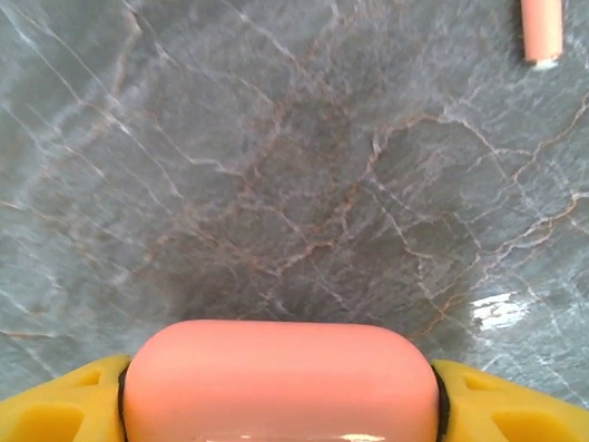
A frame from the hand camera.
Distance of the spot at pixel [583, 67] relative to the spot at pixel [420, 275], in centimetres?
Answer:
5.4 cm
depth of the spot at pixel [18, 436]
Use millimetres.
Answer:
63 mm
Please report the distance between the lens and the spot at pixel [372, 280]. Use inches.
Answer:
4.0 in
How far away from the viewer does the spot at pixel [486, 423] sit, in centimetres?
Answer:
6.6 cm
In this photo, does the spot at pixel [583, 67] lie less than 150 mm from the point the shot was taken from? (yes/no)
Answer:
yes
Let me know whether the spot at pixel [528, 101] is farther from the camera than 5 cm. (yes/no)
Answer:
yes
